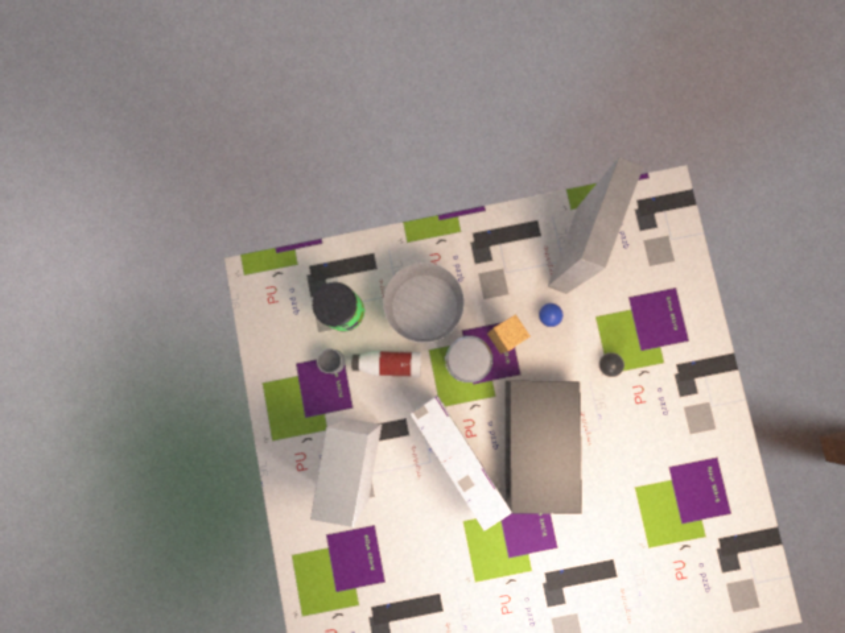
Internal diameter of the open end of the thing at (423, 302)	13.4 cm
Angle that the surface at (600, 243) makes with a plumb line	90 degrees
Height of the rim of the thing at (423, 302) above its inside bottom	6.5 cm
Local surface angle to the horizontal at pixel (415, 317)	0 degrees
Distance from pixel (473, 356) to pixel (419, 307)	16.3 cm
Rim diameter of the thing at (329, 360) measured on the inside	3.9 cm
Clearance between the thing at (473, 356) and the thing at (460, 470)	4.1 cm
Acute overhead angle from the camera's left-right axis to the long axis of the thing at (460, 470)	57 degrees
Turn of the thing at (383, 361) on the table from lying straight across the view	2 degrees
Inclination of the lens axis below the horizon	84 degrees
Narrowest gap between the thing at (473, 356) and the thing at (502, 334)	2.1 cm
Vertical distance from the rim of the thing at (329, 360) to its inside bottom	3.1 cm
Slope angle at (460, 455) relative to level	0 degrees
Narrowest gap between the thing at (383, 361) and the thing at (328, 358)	1.7 cm
